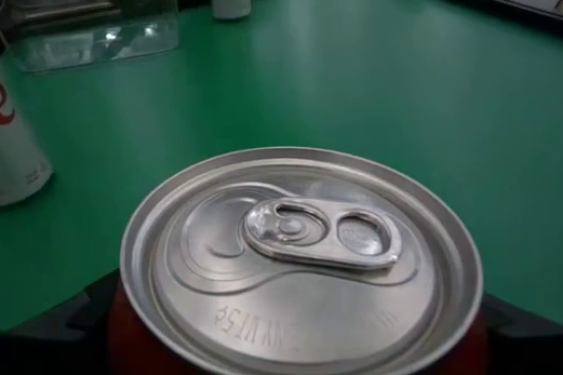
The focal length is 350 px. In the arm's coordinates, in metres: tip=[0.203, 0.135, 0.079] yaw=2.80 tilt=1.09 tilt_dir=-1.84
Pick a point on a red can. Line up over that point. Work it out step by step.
Red can: at (297, 271)
Spot straight below the gripper: (269, 255)
Error right in the image ≈ 0.006 m
Error up in the image ≈ -0.026 m
Image right, in the arm's axes = (cos(yaw), sin(yaw)) = (cos(2.80), sin(2.80)) = (-0.942, 0.335)
Image up, in the arm's axes = (-sin(yaw), cos(yaw)) = (-0.335, -0.942)
Move = error right × image right + error up × image up = 0.006 × (-0.942, 0.335) + (-0.026) × (-0.335, -0.942) = (0.003, 0.027) m
New position = tip + move = (0.203, 0.135) + (0.003, 0.027) = (0.206, 0.162) m
Distance to move = √(0.003² + 0.027²) = 0.027 m
Already lined up (within 0.02 m)? 0.027 ≥ 0.02, so no
